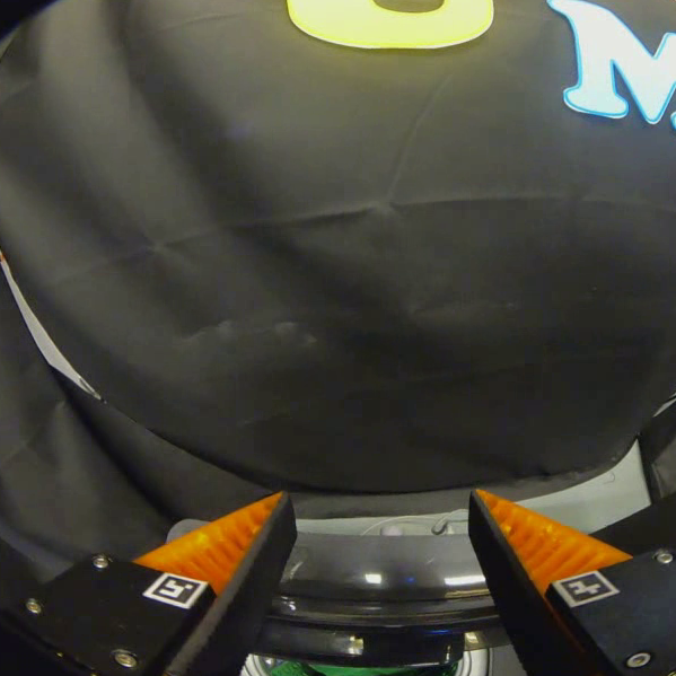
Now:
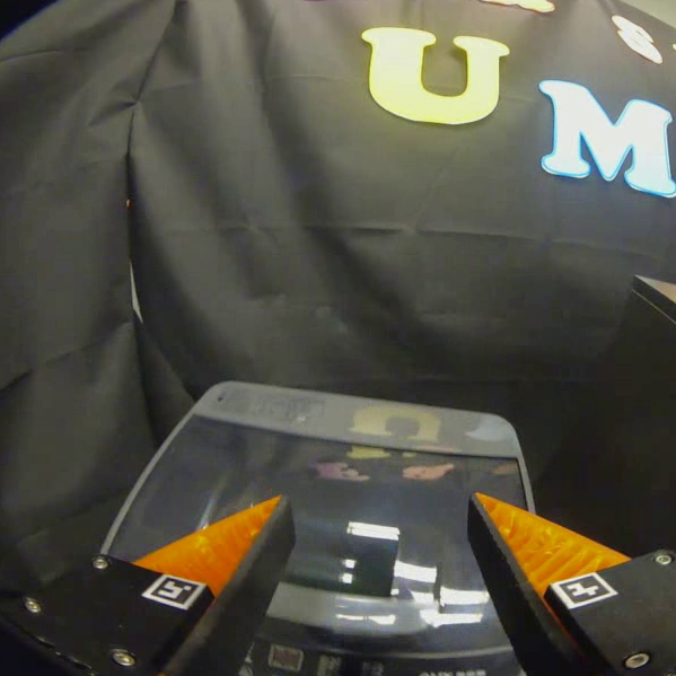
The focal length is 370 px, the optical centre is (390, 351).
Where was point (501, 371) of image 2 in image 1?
[516, 362]
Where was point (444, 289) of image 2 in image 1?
[439, 280]
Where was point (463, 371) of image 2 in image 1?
[471, 369]
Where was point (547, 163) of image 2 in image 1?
[572, 97]
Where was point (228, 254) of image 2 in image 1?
[141, 287]
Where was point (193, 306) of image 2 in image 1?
[124, 358]
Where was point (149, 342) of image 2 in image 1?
[99, 405]
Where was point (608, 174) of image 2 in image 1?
[652, 116]
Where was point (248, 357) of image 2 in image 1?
[205, 399]
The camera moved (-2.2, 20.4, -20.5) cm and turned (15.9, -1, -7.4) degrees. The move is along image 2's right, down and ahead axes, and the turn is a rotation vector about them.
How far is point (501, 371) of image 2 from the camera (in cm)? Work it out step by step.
Same point in image 1: (516, 362)
Lens distortion: small
With the camera's turn undone = (516, 362) rotated by (-15.9, 1, 7.4) degrees = (521, 487)
Shift in y = 487 - 371 = 116 px
Pixels from centre = 487 - 351 = 136 px
Depth = (focal length * move down - pixels from centre * move ahead) / shift = (370 * 20.4 - 136 * (-20.5)) / 116 = (7548 - (-2788)) / 116 = 10336 / 116 = 89.1 cm
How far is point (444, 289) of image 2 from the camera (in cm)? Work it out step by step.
Same point in image 1: (439, 280)
Lens distortion: too large to triangulate
Depth: about 81.0 cm
